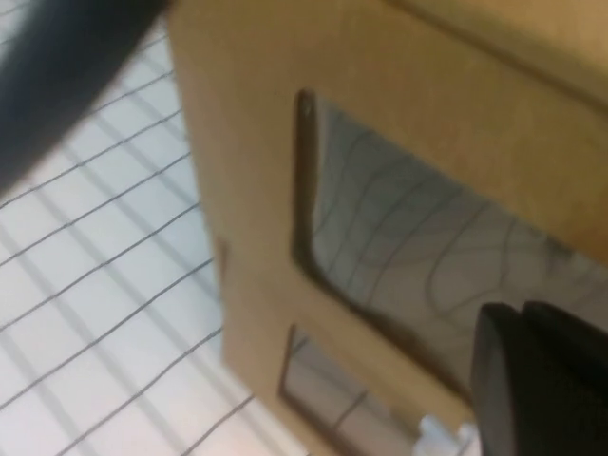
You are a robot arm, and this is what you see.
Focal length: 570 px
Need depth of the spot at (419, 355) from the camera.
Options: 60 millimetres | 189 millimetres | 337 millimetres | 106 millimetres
189 millimetres
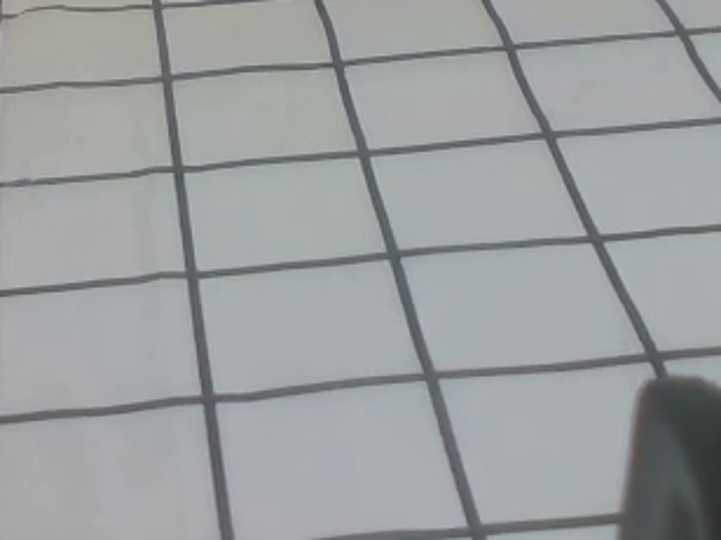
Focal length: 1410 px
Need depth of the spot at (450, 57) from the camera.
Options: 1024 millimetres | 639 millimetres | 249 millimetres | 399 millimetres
399 millimetres
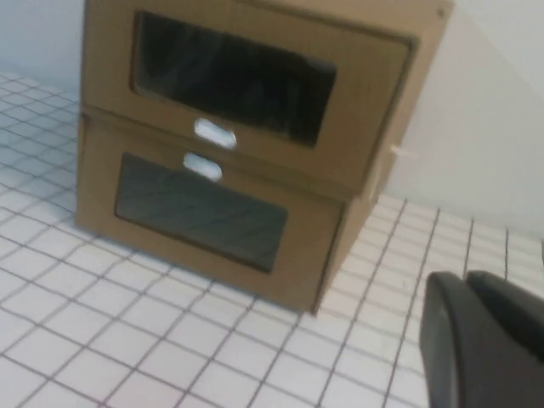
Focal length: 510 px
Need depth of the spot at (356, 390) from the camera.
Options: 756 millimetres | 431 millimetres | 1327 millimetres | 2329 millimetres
431 millimetres
